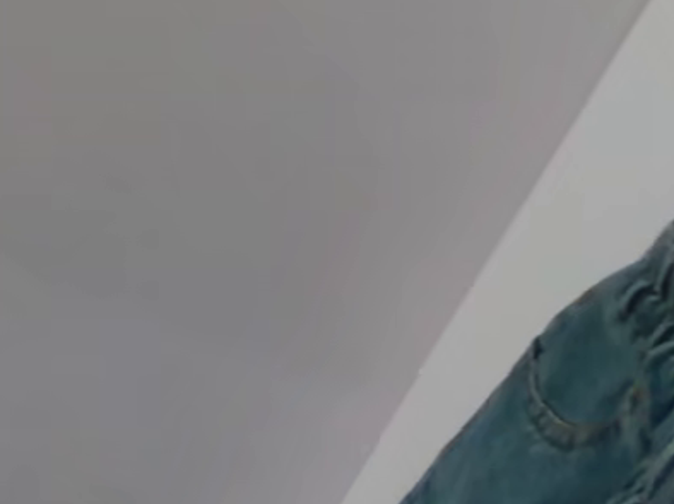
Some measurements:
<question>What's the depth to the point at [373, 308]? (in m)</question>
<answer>0.590</answer>
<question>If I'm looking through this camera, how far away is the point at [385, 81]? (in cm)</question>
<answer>50.9</answer>
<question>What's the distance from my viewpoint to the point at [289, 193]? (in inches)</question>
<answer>21.5</answer>
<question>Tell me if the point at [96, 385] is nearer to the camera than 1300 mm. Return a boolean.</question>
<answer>True</answer>
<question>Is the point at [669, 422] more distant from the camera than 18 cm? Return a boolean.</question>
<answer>True</answer>
